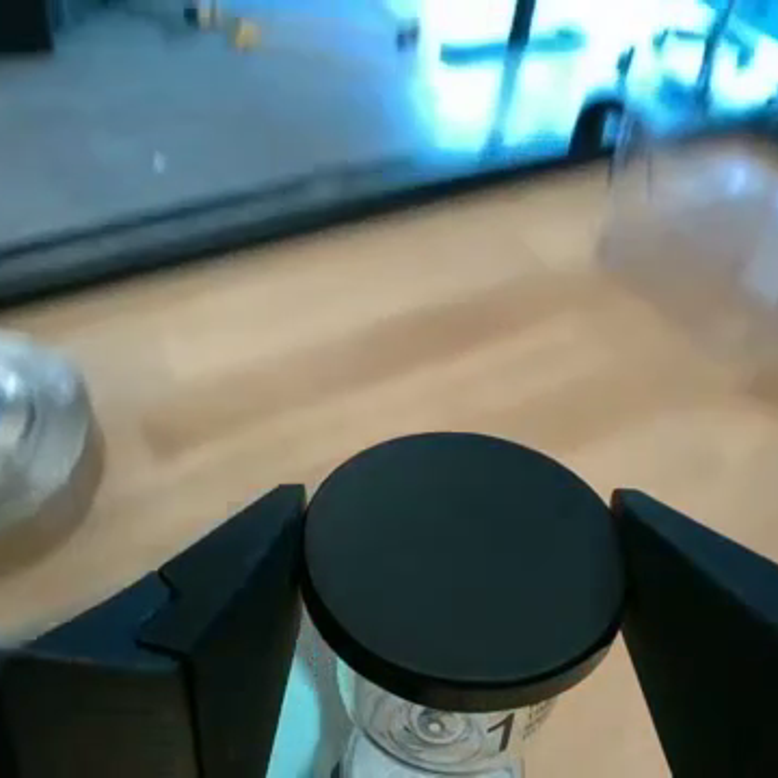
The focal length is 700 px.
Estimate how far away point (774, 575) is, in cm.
7.4
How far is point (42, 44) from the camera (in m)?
2.500
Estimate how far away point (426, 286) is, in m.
0.491
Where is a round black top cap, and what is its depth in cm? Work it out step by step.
Location: (461, 591)
Endpoints: (305, 571), (621, 571)
Size in the image = 621 − 305 = 316 px
Physical size ≈ 4.2 cm
Depth = focal length × physical size ÷ size in the image = 700 × 4.2 ÷ 316 = 9.3 cm
